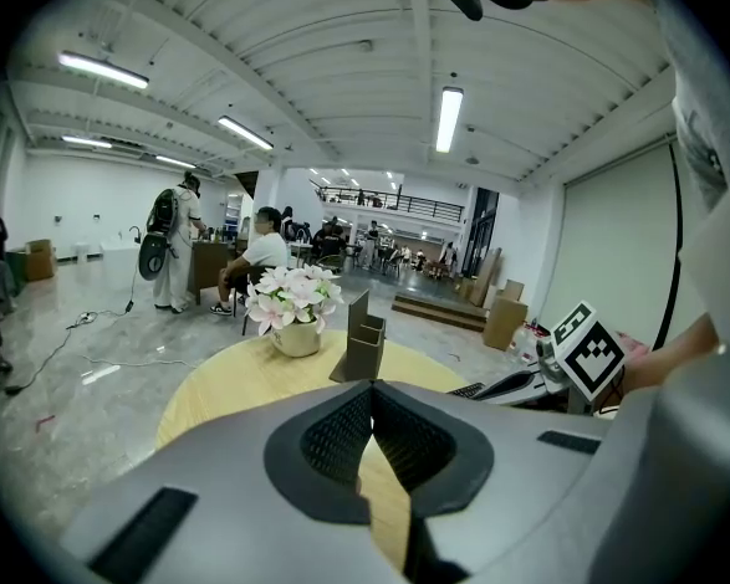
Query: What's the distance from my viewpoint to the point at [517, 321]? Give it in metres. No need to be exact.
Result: 2.19
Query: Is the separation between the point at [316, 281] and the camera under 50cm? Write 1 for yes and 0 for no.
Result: 1
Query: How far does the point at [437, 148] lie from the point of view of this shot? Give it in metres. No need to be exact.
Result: 2.10
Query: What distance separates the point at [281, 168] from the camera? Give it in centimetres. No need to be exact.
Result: 380
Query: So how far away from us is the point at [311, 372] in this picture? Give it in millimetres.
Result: 358
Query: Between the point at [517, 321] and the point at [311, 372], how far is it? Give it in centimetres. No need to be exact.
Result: 291
